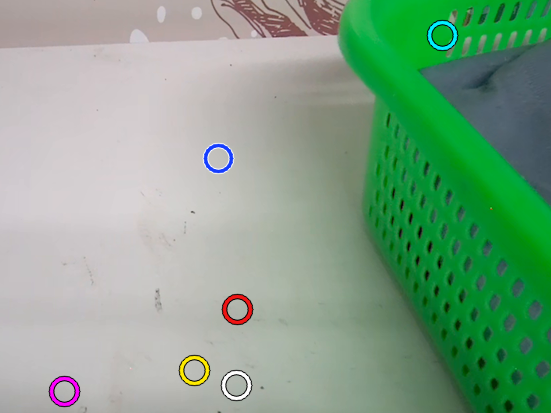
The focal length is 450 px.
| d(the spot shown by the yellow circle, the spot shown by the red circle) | 37 millimeters |
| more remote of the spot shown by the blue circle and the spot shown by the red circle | The spot shown by the blue circle |
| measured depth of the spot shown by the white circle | 184 millimeters |
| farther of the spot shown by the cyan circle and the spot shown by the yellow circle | The spot shown by the cyan circle |
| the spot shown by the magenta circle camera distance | 165 millimeters |
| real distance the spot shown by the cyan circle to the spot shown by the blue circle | 122 millimeters |
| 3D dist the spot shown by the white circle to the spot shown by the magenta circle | 72 millimeters |
